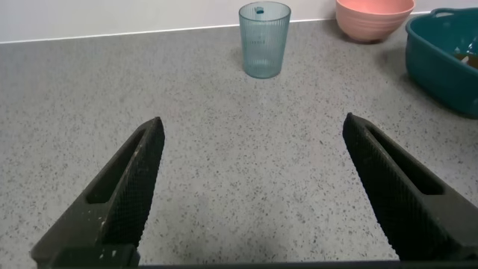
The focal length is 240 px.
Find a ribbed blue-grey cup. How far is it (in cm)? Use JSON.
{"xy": [261, 48], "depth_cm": 39.7}
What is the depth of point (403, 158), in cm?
8.8
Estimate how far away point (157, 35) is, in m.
0.601
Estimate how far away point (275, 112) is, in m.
0.380
